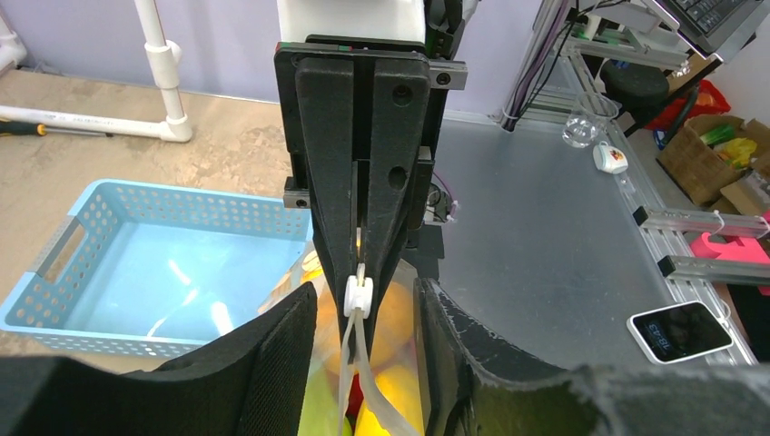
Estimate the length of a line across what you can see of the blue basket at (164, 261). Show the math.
Physical size ≈ 21.7 cm
Opposite edges: (145, 355), (165, 186)
Size in the image = √((165 − 145)² + (355 − 186)²) = 170 px
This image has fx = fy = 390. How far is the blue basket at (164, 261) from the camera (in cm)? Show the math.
Depth = focal length × physical size / size in the image = 390 × 21.7 / 170 = 49.8 cm
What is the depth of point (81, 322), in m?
0.470
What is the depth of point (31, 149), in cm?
62.7
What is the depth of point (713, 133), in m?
2.249
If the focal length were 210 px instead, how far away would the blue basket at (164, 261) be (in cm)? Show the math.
Depth = focal length × physical size / size in the image = 210 × 21.7 / 170 = 26.8 cm
